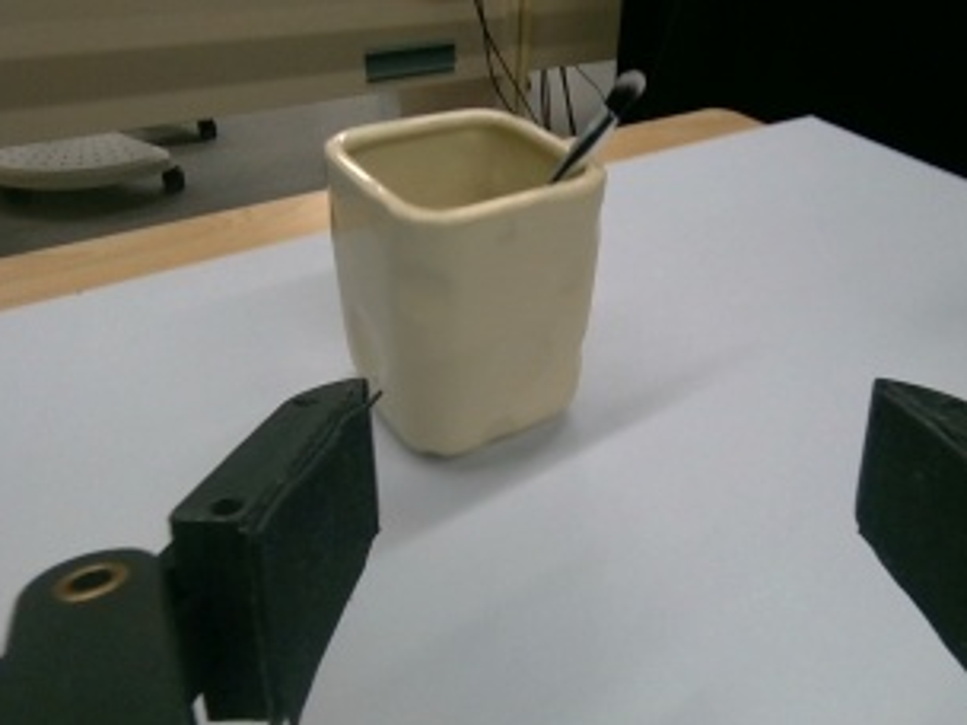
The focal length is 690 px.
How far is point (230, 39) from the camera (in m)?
1.24
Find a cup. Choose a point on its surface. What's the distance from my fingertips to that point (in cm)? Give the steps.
Where the fingertips would meet: pixel (607, 420), depth: about 11.2 cm
Cup: pixel (466, 243), depth: about 20.7 cm
Forward = object depth - fingertip depth = 20.7 - 11.2 = 9.5 cm
Right of the fingertips: about -3.3 cm
Down from the fingertips: about -4.8 cm
Total distance = sqrt(forward^2 + right^2 + down^2) = sqrt(9.5^2 + (-3.3)^2 + (-4.8)^2) = 11.1 cm
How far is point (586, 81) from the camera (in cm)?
192.5
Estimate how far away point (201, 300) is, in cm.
34.4
